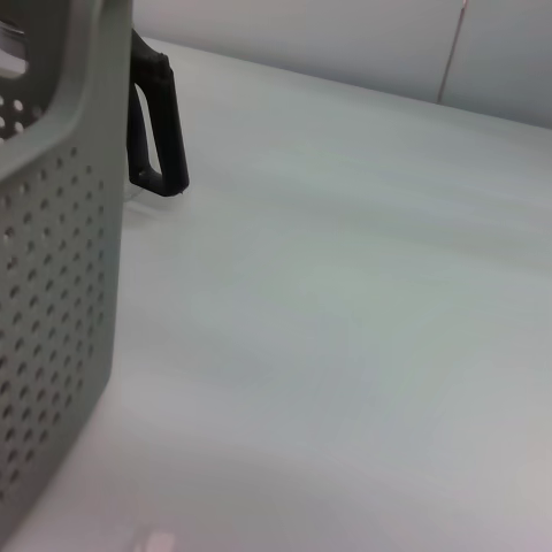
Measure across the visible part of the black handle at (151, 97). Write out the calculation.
True size: about 9.6 cm
Opposite edges: (147, 45), (160, 194)
Apparent size = sqrt((160 - 147)^2 + (194 - 45)^2) = 150 px
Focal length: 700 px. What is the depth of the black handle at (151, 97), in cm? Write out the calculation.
Depth = focal length * true size / apparent size = 700 * 9.6 / 150 = 44.8 cm
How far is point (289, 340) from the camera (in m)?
0.393
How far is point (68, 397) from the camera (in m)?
0.277
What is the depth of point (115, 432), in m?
0.316
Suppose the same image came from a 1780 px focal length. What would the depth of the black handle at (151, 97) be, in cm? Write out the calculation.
Depth = focal length * true size / apparent size = 1780 * 9.6 / 150 = 113.9 cm
